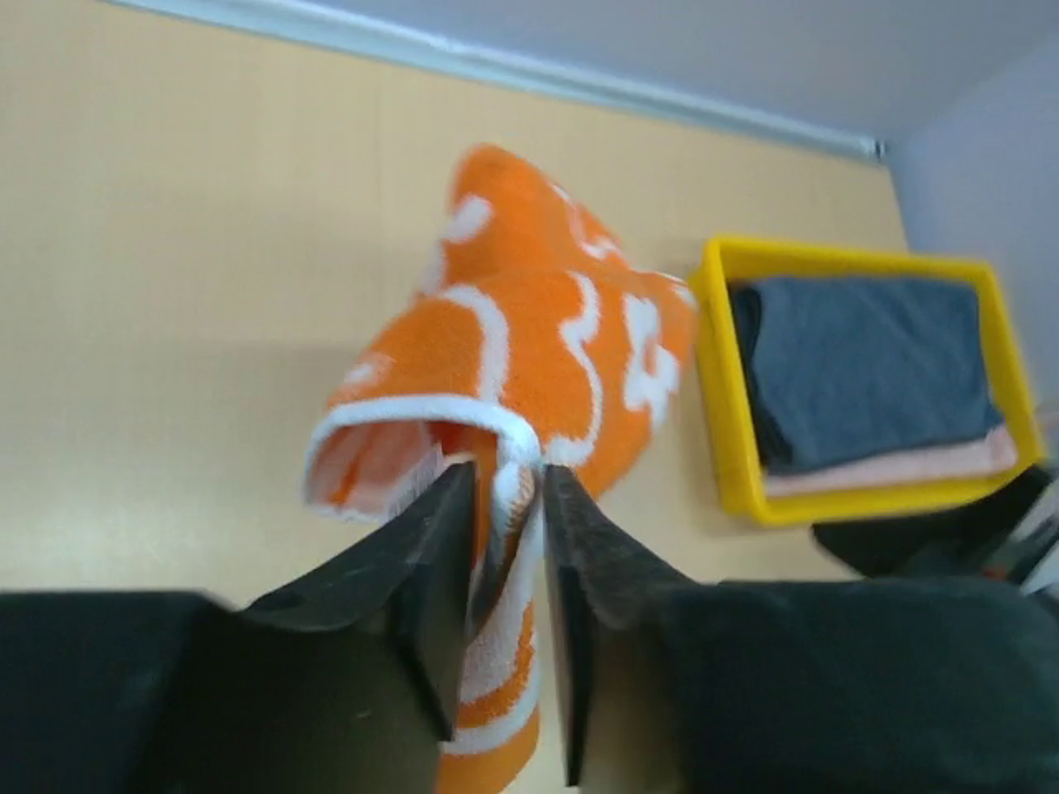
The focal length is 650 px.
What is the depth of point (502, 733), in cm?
15.0
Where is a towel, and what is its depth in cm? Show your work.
Position in the image: (862, 368)
Edge pixels: (850, 278), (883, 452)
Apparent span = √((883 - 850)² + (452 - 278)²) = 177 px
True span ≈ 16.6 cm
Depth = focal length · true span / apparent span = 650 · 16.6 / 177 = 61.0 cm
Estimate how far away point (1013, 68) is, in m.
0.676
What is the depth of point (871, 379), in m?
0.592
